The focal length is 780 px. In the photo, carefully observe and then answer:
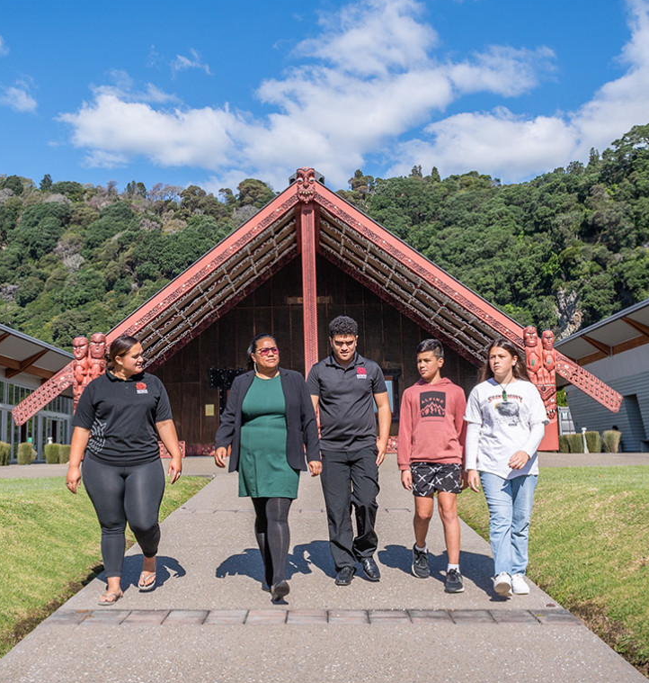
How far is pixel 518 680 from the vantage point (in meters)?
3.91

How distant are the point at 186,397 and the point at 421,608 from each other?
20308mm

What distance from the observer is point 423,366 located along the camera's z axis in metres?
6.18

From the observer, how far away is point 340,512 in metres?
6.01

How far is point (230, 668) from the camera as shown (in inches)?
161

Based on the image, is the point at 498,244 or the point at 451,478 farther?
the point at 498,244

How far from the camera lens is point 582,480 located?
10.4 m

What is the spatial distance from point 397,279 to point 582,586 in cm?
1700

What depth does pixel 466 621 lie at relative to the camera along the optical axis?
499 cm

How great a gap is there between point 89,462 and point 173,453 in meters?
0.60

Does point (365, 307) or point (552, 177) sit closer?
point (365, 307)

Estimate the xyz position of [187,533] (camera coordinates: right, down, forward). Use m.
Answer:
(-1.44, 2.01, 8.16)

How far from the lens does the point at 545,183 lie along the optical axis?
7345cm

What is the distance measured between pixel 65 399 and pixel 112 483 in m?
36.3

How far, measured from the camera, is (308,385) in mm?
6142

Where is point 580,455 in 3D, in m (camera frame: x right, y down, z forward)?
(6.27, 2.80, 19.21)

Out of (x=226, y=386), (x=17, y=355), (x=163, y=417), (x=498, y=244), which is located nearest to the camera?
(x=163, y=417)

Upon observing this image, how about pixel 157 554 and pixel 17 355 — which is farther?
pixel 17 355

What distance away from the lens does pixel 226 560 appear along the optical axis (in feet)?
22.7

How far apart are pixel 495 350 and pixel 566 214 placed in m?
63.7

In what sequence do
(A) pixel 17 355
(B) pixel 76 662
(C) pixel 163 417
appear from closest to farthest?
(B) pixel 76 662, (C) pixel 163 417, (A) pixel 17 355

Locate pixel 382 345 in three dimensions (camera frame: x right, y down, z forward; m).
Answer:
(1.85, 0.14, 24.90)

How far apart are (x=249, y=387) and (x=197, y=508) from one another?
4.49m
